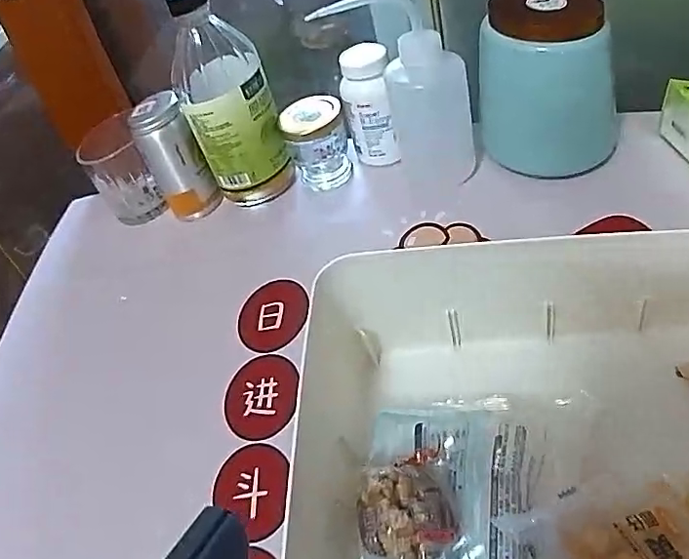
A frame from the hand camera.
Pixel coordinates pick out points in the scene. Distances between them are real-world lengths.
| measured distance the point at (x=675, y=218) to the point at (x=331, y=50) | 33.2 centimeters. |
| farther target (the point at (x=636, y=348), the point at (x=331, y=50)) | The point at (x=331, y=50). |
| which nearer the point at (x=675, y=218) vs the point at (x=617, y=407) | The point at (x=617, y=407). |
